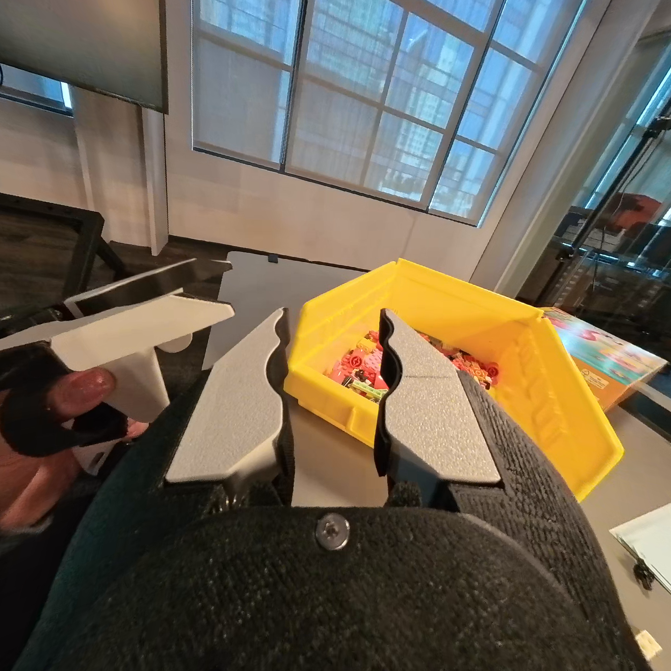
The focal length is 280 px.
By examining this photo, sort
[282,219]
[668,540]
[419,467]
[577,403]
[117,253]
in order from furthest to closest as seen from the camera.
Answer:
[282,219], [117,253], [668,540], [577,403], [419,467]

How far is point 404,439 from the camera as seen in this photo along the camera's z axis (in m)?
0.071

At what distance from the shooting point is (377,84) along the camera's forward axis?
93.25 inches

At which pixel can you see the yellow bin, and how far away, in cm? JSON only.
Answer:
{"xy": [541, 392], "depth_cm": 26.0}

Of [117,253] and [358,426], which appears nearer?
[358,426]

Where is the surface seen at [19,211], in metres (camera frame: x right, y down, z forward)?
(-1.216, -0.476, 1.082)

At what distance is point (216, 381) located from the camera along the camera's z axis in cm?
8.9

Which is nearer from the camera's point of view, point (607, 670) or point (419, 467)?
point (607, 670)

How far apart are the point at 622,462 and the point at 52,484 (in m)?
0.502

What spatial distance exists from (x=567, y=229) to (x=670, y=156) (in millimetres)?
1914

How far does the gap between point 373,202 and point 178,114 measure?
1726 mm

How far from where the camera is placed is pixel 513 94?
8.760 feet

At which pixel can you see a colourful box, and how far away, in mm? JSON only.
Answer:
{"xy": [603, 357], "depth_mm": 397}

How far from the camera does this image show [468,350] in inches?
17.00

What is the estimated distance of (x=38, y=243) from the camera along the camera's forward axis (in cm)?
183.5

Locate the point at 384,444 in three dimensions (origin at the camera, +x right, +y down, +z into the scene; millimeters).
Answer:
(13, 28, 72)

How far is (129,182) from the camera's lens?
203.4 cm

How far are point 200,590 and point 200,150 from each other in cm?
285.7

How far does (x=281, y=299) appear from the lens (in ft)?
1.489
